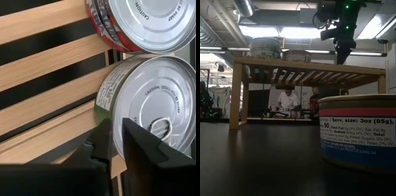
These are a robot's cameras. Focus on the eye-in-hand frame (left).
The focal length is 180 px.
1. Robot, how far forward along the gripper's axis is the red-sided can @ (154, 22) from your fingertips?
1.0 inches
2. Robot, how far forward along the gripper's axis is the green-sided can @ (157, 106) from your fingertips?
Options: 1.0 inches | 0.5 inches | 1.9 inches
1.0 inches
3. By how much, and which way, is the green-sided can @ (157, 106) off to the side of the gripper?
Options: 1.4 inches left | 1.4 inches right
1.4 inches right
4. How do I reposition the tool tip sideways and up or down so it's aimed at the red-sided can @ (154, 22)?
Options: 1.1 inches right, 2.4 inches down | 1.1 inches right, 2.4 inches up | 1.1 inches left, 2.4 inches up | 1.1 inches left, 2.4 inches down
1.1 inches right, 2.4 inches up
